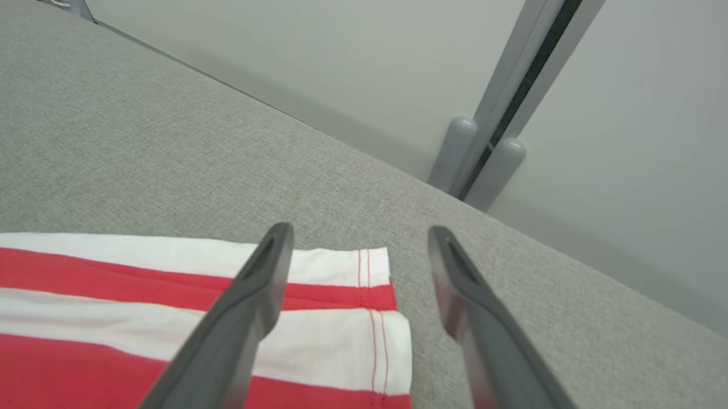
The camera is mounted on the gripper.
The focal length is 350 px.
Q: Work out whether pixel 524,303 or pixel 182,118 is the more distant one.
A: The more distant is pixel 182,118.
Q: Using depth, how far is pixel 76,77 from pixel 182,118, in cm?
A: roughly 10.7 centimetres
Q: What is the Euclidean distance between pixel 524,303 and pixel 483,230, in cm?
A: Roughly 5.7 centimetres.
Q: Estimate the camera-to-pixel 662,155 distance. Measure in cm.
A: About 37.9 centimetres.
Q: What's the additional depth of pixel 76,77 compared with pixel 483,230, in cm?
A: I'd say 4.0 centimetres.
